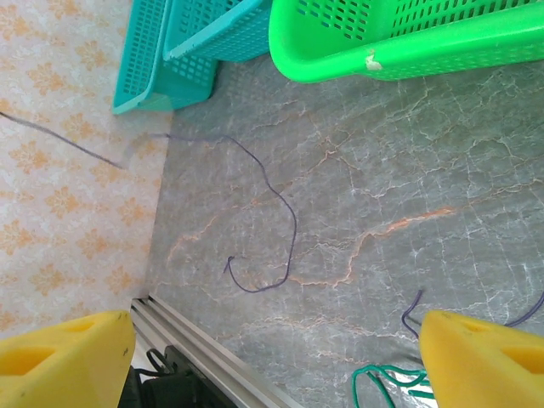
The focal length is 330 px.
Along the approach direction, how far is the teal basket at x=225, y=30 past the fingertips? Tell me briefly.
Around 284 mm forward.
how far should the hand go to the side and up or down to be in front of the green basket at x=324, y=40
Tell me briefly.
That's 40 mm right and 73 mm up.
Is the tool tip left of the teal basket at x=225, y=30?
No.
How far forward is the green basket at x=324, y=40, measured from the fingertips along where the gripper points? Tell me briefly.
Close to 235 mm.
